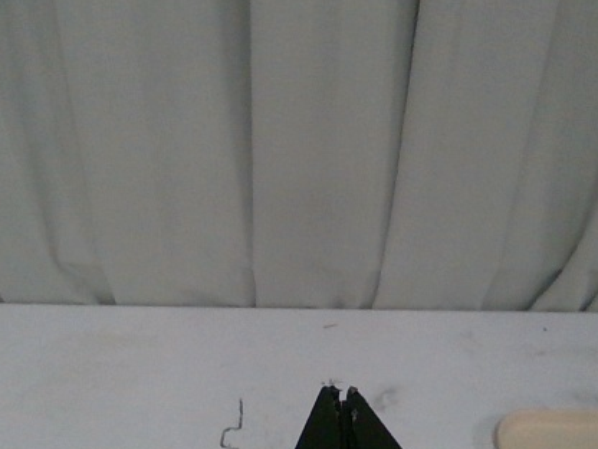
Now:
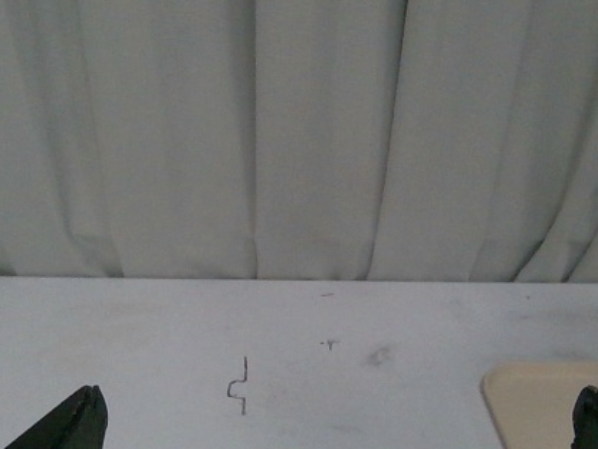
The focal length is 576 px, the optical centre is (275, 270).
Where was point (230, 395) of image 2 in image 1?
[224, 445]
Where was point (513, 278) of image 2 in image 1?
[529, 307]
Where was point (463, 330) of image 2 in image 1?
[475, 368]
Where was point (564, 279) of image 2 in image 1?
[583, 308]
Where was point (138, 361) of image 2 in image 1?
[127, 404]
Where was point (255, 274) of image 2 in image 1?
[253, 302]
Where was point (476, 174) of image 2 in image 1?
[491, 203]
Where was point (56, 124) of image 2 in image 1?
[38, 150]
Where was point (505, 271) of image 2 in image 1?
[520, 299]
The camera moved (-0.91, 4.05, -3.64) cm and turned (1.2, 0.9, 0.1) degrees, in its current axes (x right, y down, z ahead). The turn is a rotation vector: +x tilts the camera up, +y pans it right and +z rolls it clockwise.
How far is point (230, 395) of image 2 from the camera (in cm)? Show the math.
In image 1: (224, 445)
Lens distortion: small
Without the rotation = (224, 445) rotated by (-1.2, -0.9, -0.1) degrees = (215, 459)
Disparity in y = 459 − 395 = 64 px
Pixels from centre = 459 − 270 = 189 px
Depth = (focal length × move down − pixels from centre × move ahead) / disparity = (576 × 4.05 − 189 × (-3.64)) / 64 = (2332.8 − (-687.96)) / 64 = 3020.76 / 64 = 47.2 cm
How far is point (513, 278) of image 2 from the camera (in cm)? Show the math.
In image 1: (529, 307)
Lens distortion: small
Without the rotation = (529, 307) rotated by (-1.2, -0.9, -0.1) degrees = (519, 318)
Disparity in y = 318 − 278 = 40 px
Pixels from centre = 318 − 270 = 48 px
Depth = (focal length × move down − pixels from centre × move ahead) / disparity = (576 × 4.05 − 48 × (-3.64)) / 40 = (2332.8 − (-174.72)) / 40 = 2507.52 / 40 = 62.7 cm
